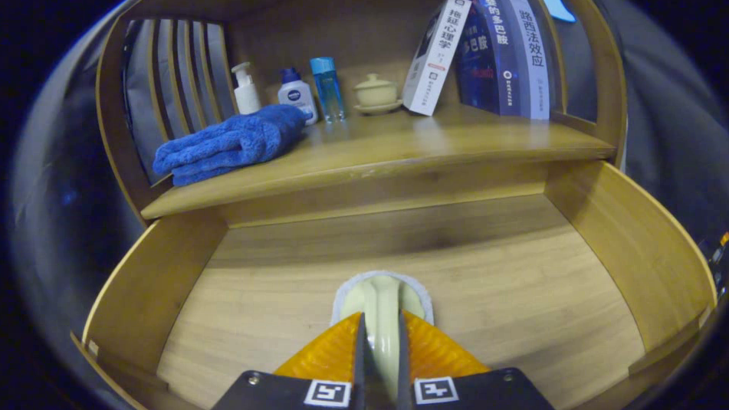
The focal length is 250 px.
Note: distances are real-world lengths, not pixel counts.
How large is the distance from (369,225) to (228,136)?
0.654ft

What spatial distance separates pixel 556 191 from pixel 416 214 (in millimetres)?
191

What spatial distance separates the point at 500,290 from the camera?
0.600 feet

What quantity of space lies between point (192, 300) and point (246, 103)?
0.378 metres

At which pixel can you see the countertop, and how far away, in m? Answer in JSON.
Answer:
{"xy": [422, 145], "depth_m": 0.205}

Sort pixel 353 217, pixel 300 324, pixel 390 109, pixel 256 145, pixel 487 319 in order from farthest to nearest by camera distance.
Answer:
pixel 390 109
pixel 353 217
pixel 256 145
pixel 300 324
pixel 487 319

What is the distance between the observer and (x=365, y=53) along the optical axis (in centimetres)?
40.6

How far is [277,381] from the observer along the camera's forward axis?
0.062 m

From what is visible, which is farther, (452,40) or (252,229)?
(252,229)

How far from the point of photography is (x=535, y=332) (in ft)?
0.443

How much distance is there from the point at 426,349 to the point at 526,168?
286 millimetres

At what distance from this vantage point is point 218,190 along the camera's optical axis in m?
0.200

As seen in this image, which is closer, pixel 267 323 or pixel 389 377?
pixel 389 377

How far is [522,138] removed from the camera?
195 mm

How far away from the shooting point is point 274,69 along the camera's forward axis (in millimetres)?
421

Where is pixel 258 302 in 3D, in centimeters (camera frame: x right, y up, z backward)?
(-10.8, -10.9, -21.9)

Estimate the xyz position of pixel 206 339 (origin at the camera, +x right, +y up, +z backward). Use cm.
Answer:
(-15.9, -14.6, -17.5)

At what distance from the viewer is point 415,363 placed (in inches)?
3.25
